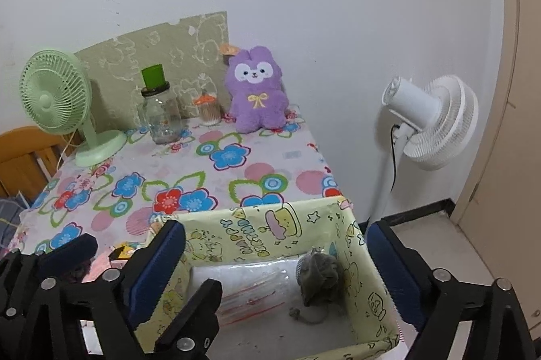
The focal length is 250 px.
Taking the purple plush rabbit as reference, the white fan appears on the right side in the photo.
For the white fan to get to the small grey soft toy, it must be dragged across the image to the left.
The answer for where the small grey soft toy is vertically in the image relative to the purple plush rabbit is down.
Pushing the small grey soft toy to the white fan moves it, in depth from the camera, farther
